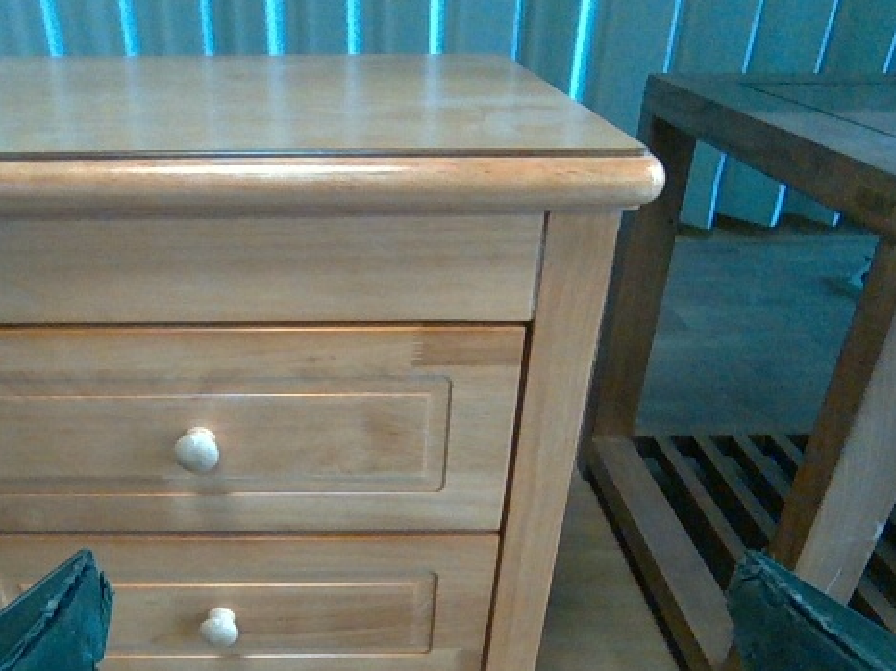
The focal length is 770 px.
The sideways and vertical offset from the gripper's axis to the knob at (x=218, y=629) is 8.9 cm to the left and 32.1 cm down.
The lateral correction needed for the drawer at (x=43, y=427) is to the left.
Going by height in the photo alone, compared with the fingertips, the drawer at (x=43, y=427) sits higher.
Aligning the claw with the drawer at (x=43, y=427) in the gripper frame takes 18.0 cm to the left and 16.8 cm down.
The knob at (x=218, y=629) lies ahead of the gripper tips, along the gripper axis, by 29.0 cm.
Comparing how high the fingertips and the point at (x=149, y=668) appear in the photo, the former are higher.
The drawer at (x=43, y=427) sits 44.5 cm from the camera.
